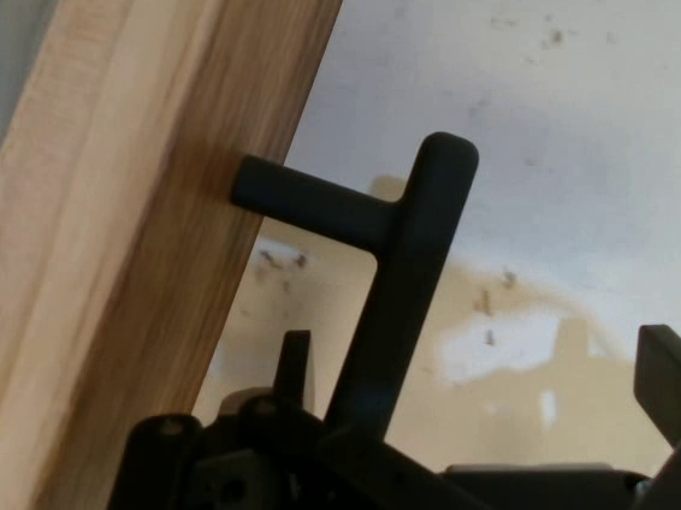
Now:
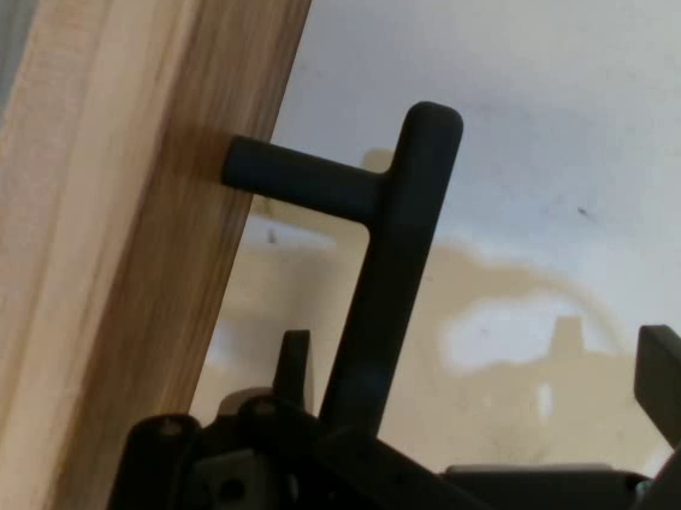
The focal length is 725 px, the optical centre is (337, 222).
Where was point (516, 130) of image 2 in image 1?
out of view
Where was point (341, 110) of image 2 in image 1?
[571, 207]
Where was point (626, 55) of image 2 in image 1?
out of view
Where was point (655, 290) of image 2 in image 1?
out of view
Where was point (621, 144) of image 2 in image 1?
out of view
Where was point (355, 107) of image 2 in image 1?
[587, 205]
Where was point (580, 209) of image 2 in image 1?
out of view
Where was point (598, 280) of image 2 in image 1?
out of view
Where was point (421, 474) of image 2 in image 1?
on the gripper
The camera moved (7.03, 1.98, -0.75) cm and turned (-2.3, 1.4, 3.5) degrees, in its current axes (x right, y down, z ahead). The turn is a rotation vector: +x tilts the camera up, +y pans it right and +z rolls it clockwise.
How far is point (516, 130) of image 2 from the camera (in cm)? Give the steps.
Match in image 1: out of view, so can't triangulate
Estimated depth ≈ 25.0 cm
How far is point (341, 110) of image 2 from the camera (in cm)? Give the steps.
Match in image 1: (571, 207)
Lens distortion: small
With the camera's turn undone = (571, 207) rotated by (2.3, -1.4, -3.5) degrees = (550, 164)
Parallax in x = 550 − 341 = 209 px
Pixels from centre = 550 − 337 = 213 px
Depth = (focal length × move right − pixels from centre × move ahead) / parallax = (725 × 7.03 − 213 × (-0.75)) / 209 = (5096.75 − (-159.75)) / 209 = 5256.5 / 209 = 25.2 cm
